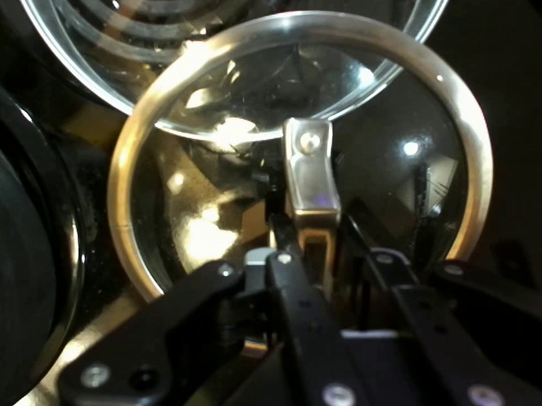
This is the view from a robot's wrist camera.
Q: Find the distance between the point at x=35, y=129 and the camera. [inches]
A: ~8.6 inches.
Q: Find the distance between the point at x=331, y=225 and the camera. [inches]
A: ~6.1 inches.
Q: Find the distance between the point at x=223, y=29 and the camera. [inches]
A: ~8.2 inches.
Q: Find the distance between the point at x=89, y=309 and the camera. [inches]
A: ~9.3 inches.
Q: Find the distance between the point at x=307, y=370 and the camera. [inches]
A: ~3.0 inches.
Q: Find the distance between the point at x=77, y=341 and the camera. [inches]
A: ~9.4 inches.
